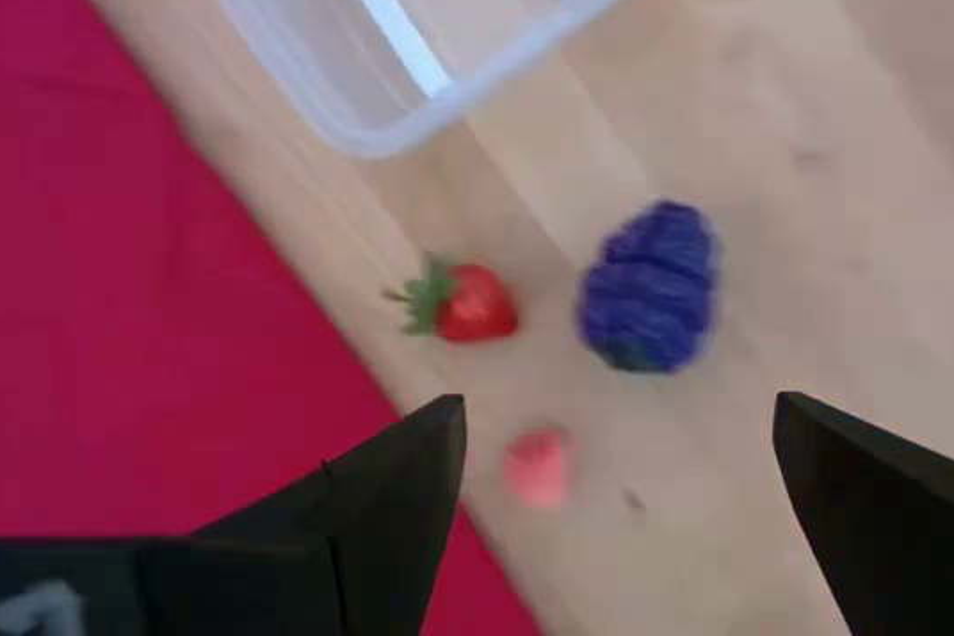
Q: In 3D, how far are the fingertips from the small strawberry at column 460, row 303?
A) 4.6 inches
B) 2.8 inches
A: A
